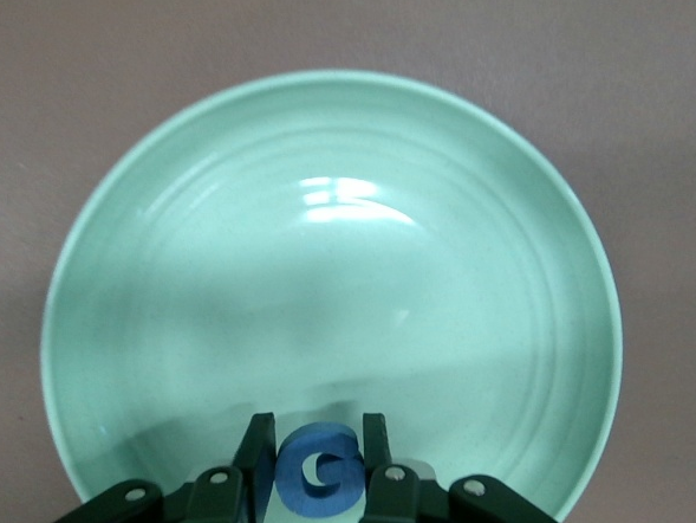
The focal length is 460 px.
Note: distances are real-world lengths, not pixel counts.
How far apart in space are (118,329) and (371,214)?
10.0cm

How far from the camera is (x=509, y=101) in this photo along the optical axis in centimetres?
17.3

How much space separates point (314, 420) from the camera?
0.576ft

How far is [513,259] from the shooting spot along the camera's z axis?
169mm

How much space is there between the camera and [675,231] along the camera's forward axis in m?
0.180

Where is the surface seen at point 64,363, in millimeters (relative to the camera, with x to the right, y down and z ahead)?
(-96, 35, 152)

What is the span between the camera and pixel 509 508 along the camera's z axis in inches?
3.92

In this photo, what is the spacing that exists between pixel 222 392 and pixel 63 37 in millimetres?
140

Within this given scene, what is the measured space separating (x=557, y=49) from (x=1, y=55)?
0.661ft

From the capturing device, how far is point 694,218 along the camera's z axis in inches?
7.09

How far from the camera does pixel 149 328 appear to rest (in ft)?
0.550

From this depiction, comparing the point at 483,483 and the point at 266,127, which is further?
the point at 266,127

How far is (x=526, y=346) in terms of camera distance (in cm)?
17.3

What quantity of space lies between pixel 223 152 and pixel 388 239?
66 mm

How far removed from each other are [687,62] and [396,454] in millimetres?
188

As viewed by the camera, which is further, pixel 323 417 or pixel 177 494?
pixel 323 417

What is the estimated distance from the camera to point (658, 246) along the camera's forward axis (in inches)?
7.11

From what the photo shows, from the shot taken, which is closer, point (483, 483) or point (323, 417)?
point (483, 483)

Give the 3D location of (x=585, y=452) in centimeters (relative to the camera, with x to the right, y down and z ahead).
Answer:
(8.6, 6.9, 16.2)

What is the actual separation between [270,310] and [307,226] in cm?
3.4

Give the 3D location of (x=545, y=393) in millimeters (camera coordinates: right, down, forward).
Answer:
(75, 50, 172)
